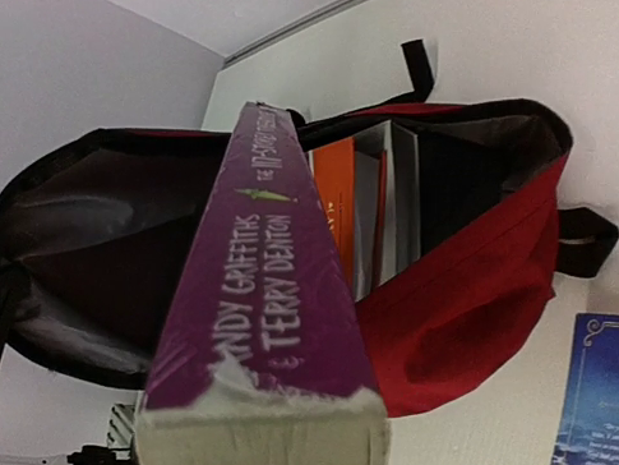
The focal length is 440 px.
farther one between the bag seen at column 483, row 298 and the point at column 268, row 82: the point at column 268, row 82
the point at column 326, row 113 depth estimate: 21.9 inches
estimated depth of the point at column 531, row 4: 14.2 inches
the point at column 479, row 179 z distance from camera: 13.2 inches
the point at column 45, row 357 range from camera: 10.3 inches
the point at column 595, row 196 range from camera: 11.4 inches
